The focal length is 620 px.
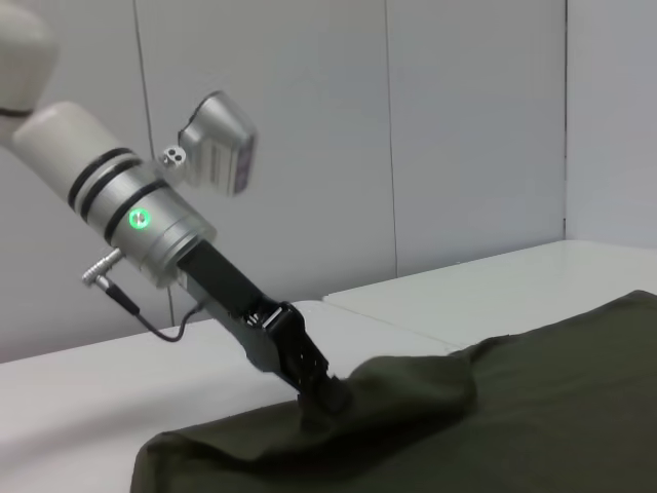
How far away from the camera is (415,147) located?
108.2cm

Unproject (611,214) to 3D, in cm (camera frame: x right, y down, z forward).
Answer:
(51.9, -6.4, 117.8)

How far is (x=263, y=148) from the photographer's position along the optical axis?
94.8 cm

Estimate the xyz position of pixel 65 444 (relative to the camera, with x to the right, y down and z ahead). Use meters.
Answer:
(-0.226, 0.164, 0.527)

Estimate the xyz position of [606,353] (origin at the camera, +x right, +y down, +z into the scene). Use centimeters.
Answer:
(27.2, 10.6, 62.8)

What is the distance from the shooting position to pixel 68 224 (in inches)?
32.68

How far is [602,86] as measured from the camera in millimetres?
1154

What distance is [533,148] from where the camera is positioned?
3.961 feet

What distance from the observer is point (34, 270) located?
817 mm

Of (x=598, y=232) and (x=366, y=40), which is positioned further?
(x=598, y=232)

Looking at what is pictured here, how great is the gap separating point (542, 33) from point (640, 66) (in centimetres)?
18.8

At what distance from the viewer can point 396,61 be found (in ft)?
3.416

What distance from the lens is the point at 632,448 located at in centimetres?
44.3

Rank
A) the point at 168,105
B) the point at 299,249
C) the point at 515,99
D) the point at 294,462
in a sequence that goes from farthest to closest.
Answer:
the point at 515,99 → the point at 299,249 → the point at 168,105 → the point at 294,462

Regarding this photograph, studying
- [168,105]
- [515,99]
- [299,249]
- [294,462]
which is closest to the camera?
[294,462]

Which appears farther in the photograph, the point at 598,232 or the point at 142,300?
the point at 598,232

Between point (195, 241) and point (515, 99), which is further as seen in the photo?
point (515, 99)

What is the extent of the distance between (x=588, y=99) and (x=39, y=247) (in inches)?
38.42

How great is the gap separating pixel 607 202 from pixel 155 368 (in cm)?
88.8

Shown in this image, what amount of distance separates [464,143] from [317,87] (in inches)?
12.17

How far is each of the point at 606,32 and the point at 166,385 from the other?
0.979m

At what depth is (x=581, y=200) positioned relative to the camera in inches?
48.40

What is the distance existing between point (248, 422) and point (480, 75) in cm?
83.1
